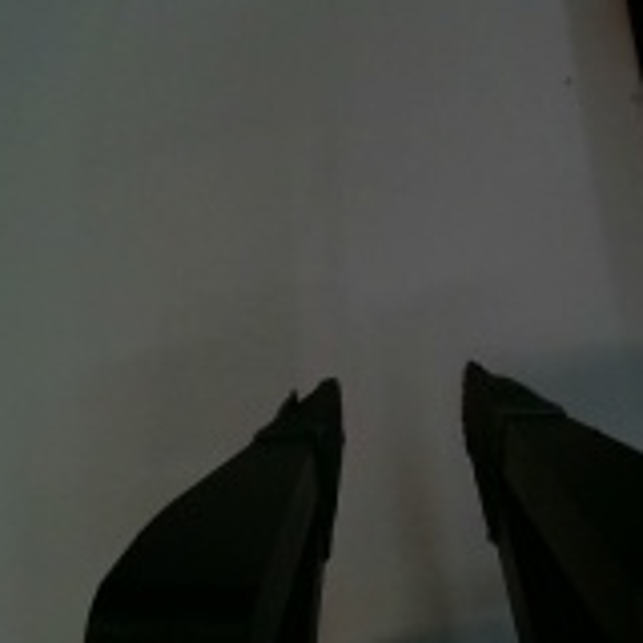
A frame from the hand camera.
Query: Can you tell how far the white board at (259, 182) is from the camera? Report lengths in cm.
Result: around 21.9 cm
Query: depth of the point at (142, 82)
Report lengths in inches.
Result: around 9.2 in
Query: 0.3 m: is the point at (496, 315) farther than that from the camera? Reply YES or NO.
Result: NO
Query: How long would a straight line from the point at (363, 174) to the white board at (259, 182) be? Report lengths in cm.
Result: around 3.6 cm
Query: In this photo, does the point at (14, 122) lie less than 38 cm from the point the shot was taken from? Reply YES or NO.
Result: YES
